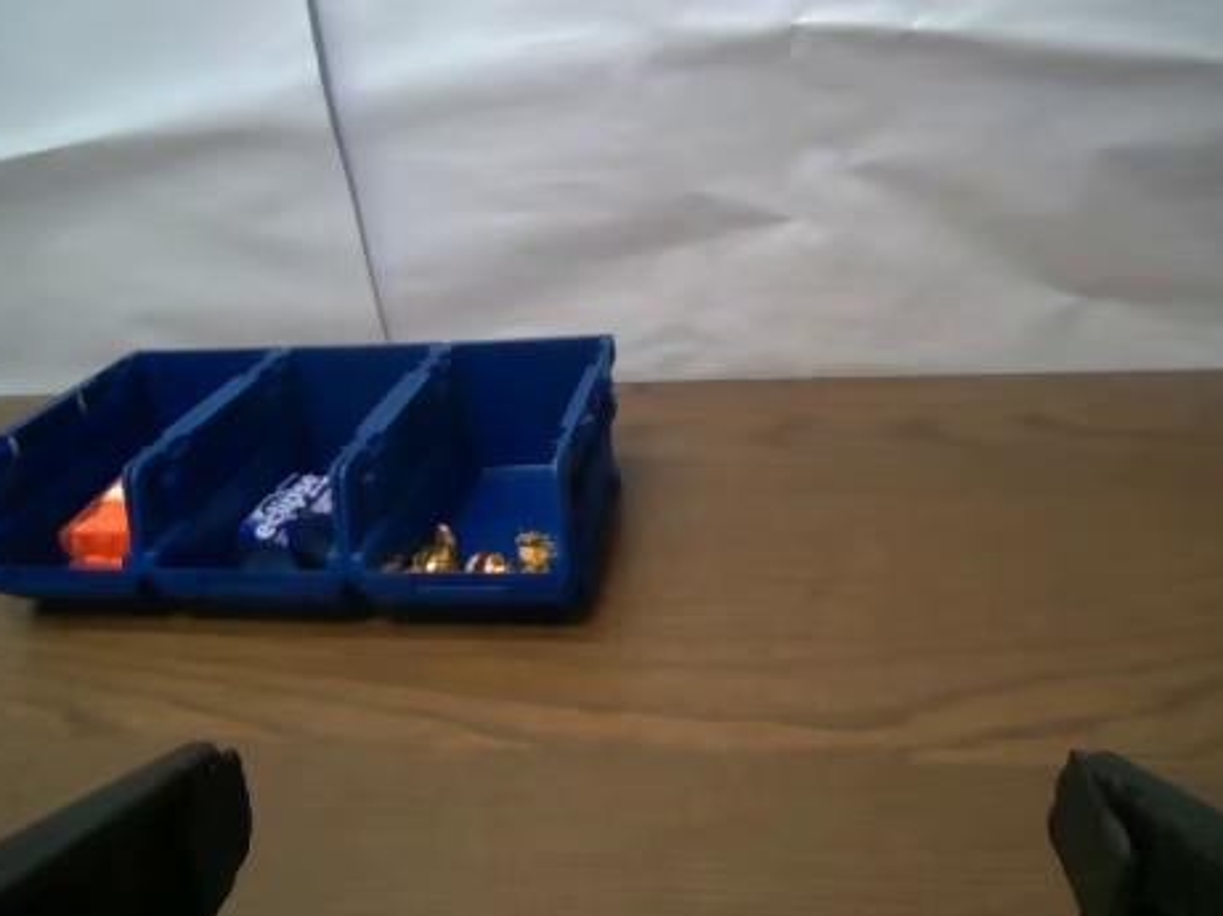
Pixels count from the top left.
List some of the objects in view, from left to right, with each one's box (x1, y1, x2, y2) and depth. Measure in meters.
orange wrapped snack: [61, 478, 130, 571], 0.411 m
blue plastic bin: [127, 345, 435, 603], 0.408 m
blue snack package: [236, 473, 334, 571], 0.428 m
blue plastic bin: [345, 337, 618, 608], 0.506 m
gold wrapped candy: [411, 523, 459, 573], 0.419 m
gold wrapped candy: [517, 531, 554, 573], 0.423 m

